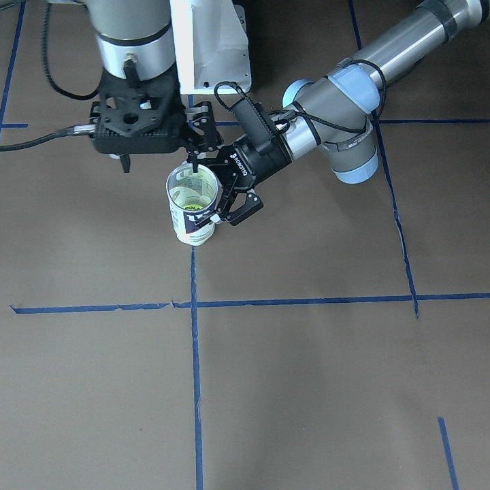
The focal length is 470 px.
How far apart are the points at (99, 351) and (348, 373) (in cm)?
42.3
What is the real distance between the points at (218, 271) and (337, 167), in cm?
27.9
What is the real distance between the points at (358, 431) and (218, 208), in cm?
42.4
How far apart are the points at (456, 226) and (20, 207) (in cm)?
84.5
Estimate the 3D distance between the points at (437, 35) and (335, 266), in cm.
43.3
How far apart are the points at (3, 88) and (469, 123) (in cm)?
101.6
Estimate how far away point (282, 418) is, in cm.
76.3
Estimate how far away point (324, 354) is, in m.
0.808
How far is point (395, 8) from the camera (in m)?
1.171
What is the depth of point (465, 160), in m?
0.992
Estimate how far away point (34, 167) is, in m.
0.931
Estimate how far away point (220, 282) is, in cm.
85.2
